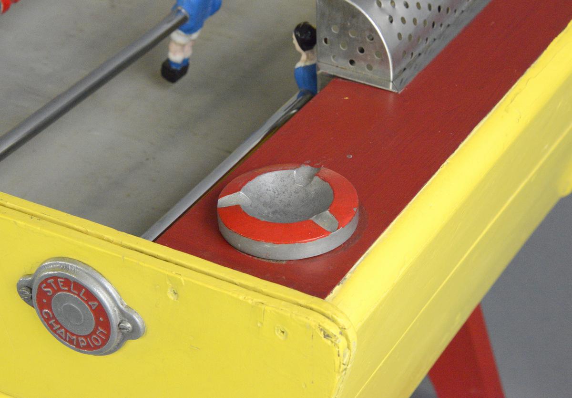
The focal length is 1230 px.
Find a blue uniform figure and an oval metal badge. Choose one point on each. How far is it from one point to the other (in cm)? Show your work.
Blue uniform figure: pixel (306, 58), depth: about 112.9 cm
Oval metal badge: pixel (80, 306), depth: about 81.6 cm
Offset across the image: about 25.2 cm
Depth offset = 112.9 - 81.6 = 31.3 cm
Total distance = sqrt(offset across the image^2 + depth offset^2) = sqrt(25.2^2 + 31.3^2) = 40.2 cm
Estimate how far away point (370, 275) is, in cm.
79.4
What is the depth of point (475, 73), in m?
1.048
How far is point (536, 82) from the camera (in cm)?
98.3
